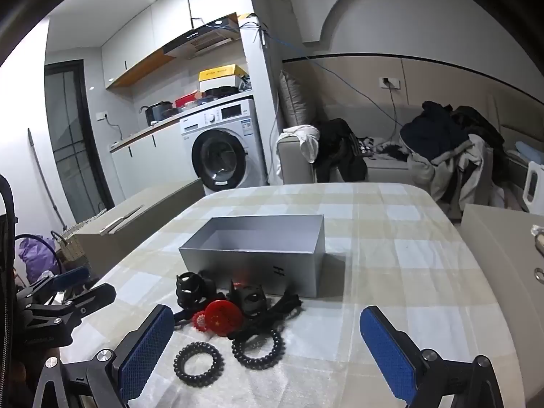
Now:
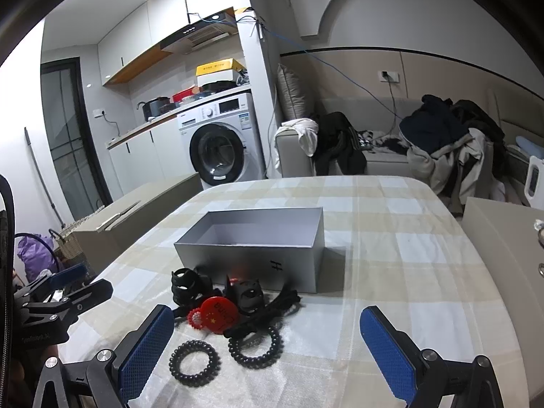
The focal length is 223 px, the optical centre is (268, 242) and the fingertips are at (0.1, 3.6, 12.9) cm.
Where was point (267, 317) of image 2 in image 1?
[270, 320]
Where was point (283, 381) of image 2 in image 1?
[285, 382]
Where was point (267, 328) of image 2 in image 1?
[269, 330]
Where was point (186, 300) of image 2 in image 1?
[190, 304]
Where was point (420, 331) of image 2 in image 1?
[417, 335]
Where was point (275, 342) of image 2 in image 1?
[277, 344]
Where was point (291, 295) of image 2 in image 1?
[292, 300]
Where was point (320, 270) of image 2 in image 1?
[320, 276]
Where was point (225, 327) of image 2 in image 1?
[229, 329]
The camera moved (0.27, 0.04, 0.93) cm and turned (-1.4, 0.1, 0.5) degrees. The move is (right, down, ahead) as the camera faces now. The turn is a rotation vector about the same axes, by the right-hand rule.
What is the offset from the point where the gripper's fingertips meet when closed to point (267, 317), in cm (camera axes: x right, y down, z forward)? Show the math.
Same point in image 1: (270, 320)
Lens distortion: small
Without the rotation = (270, 320) rotated by (1.4, -0.1, -0.5) degrees = (270, 314)
Parallax in x = 270 − 267 = 3 px, too small to triangulate
Estimated depth ≈ 21.6 cm
Right of the camera ≈ 0.0 cm
Down from the camera ≈ 7.6 cm
Offset = (right, down, depth) − fingertips = (0.0, 7.6, 21.6) − (0.1, 3.6, 12.9) = (-0.1, 4.0, 8.7) cm
Is that point where the fingertips would close? no
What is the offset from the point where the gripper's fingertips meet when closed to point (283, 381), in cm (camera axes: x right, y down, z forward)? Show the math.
Same point in image 1: (285, 382)
Lens distortion: too large to triangulate
Estimated depth ≈ 16.5 cm
Right of the camera ≈ 1.3 cm
Down from the camera ≈ 12.1 cm
Offset = (right, down, depth) − fingertips = (1.3, 12.1, 16.5) − (0.1, 3.6, 12.9) = (1.2, 8.5, 3.6) cm
Is that point where the fingertips would close? no
